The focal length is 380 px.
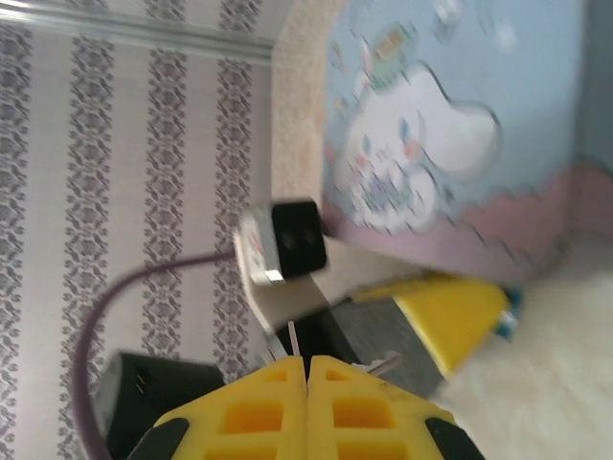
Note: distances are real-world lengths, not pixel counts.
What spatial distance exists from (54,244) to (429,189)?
0.741 metres

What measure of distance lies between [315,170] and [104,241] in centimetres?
45.7

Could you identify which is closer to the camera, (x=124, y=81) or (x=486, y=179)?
(x=486, y=179)

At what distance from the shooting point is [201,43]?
2.483 ft

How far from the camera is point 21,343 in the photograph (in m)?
0.653

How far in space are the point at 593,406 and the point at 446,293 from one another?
0.075 m

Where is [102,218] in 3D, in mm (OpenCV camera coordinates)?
(-382, -28, 702)

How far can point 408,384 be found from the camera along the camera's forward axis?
14.8 centimetres

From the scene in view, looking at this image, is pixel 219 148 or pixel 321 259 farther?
pixel 219 148

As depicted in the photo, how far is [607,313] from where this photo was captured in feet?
0.469

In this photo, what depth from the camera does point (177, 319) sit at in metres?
0.729

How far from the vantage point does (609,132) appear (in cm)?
7.9

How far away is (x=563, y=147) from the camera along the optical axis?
0.268ft

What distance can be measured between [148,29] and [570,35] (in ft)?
2.685

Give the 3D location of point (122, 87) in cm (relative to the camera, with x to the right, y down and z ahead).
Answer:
(-35.8, -28.4, 72.4)

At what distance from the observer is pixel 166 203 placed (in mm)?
737

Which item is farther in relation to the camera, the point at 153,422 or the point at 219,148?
the point at 219,148

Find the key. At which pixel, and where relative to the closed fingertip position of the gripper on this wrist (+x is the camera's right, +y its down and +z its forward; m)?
(290, 337), offset (-0.008, 0.011, 0.077)
